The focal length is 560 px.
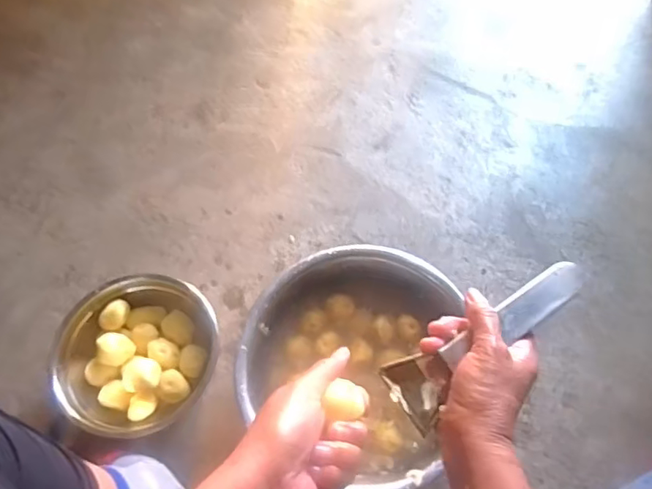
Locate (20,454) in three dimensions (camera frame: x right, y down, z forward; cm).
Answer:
(-20.9, 14.4, 40.0)

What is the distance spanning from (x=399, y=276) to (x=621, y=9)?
70.4 centimetres

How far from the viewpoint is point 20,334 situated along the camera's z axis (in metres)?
0.76

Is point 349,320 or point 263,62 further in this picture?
point 263,62

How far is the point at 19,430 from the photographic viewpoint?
16.01 inches

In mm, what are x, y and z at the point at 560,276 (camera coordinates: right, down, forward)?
(196, 27, 455)

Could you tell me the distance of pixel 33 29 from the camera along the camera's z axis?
0.98 meters

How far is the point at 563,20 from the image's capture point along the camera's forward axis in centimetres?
99.6

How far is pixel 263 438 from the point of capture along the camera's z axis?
0.36 m

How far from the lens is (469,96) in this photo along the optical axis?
919 millimetres

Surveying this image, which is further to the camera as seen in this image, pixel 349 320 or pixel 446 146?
pixel 446 146

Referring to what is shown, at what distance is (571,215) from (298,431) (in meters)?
0.62

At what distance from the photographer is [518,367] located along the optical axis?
1.326 ft

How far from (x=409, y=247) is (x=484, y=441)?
44.3 centimetres

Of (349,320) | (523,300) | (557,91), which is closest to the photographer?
(523,300)

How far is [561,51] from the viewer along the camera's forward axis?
965 mm

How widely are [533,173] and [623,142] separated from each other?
0.16m

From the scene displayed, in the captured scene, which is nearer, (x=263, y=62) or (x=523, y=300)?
(x=523, y=300)

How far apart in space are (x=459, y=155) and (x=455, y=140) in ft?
0.09

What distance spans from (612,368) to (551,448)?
140 mm

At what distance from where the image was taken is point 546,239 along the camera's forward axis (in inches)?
31.50

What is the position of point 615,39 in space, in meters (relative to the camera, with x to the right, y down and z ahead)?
(0.515, -0.364, 0.961)

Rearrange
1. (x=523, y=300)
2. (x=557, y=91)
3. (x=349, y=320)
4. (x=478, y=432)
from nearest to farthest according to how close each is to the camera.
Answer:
(x=478, y=432) < (x=523, y=300) < (x=349, y=320) < (x=557, y=91)
